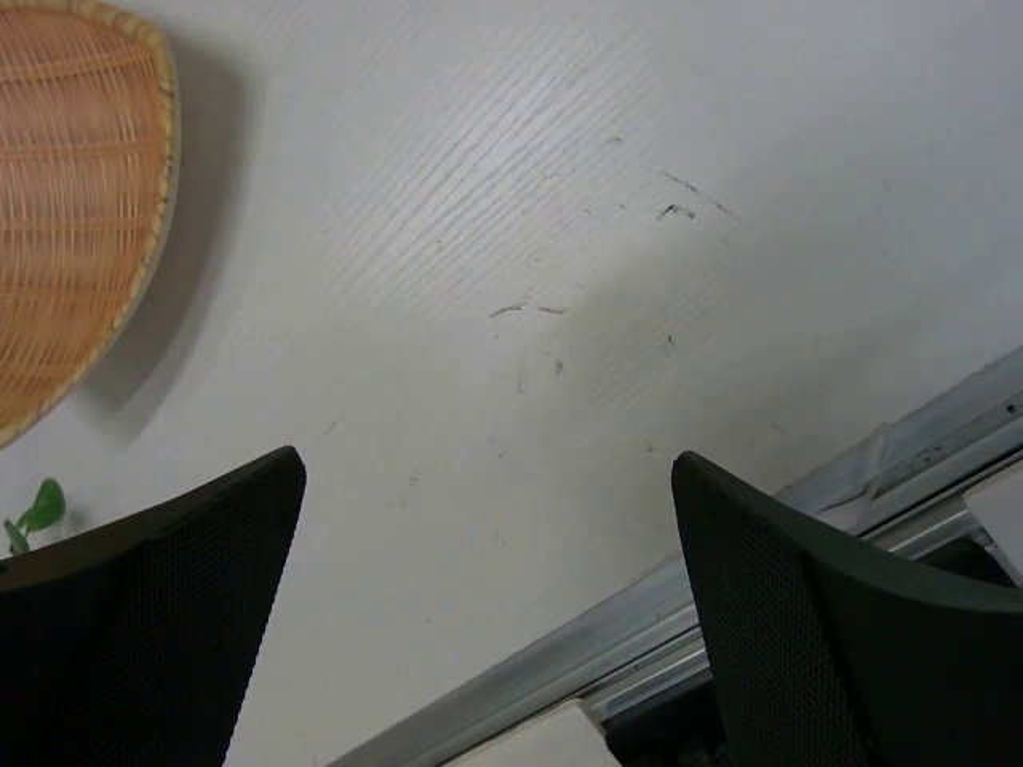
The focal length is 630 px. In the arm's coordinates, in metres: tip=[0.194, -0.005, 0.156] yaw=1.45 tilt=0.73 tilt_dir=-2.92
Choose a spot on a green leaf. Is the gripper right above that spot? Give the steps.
Green leaf: pixel (35, 510)
Where the gripper would land: (588, 366)
Error right in the picture ≈ -0.353 m
Error up in the picture ≈ -0.113 m
Picture right, in the arm's axes = (cos(yaw), sin(yaw)) = (cos(1.45), sin(1.45)) = (0.121, 0.993)
Picture up, in the arm's axes = (-sin(yaw), cos(yaw)) = (-0.993, 0.121)
Move = error right · picture right + error up · picture up = -0.353 · (0.121, 0.993) + (-0.113) · (-0.993, 0.121) = (0.069, -0.364) m
Target = tip + move = (0.194, -0.005) + (0.069, -0.364) = (0.263, -0.369) m
Length of the move = √(0.069² + (-0.364)²) = 0.370 m
Lined up (within 0.02 m)? 0.370 ≥ 0.02, so no
